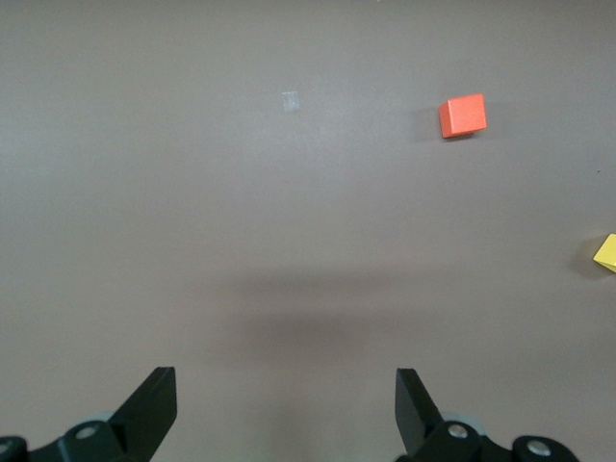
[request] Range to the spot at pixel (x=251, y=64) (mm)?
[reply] 578 mm
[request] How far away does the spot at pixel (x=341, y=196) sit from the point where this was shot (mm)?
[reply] 596 mm
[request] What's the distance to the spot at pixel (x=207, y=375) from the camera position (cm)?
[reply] 64.6 cm
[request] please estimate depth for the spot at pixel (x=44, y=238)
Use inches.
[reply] 24.9 in
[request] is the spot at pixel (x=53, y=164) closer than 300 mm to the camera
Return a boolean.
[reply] false
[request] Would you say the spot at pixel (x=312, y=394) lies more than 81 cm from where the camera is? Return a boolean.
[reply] false
